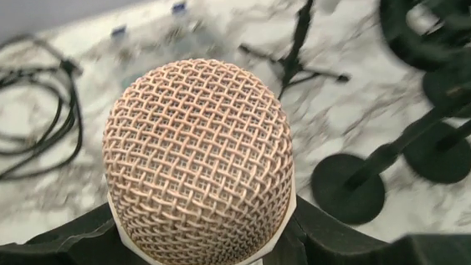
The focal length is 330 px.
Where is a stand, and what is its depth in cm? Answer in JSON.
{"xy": [289, 63], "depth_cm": 49.5}
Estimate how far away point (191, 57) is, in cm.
58.2
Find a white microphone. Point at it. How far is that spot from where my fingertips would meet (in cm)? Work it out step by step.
Where the fingertips would meet: at (214, 178), depth ~ 14.9 cm
White microphone: at (198, 145), depth ~ 7.9 cm
Ahead = object depth - fingertip depth = 7.9 - 14.9 = -7.0 cm
Right of the fingertips ~ -0.1 cm
Down from the fingertips ~ -1.7 cm
Distance = sqrt(ahead**2 + right**2 + down**2) = sqrt((-7.0)**2 + (-0.1)**2 + (-1.7)**2) = 7.2 cm
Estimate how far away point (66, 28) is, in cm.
62.1
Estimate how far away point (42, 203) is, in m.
0.476
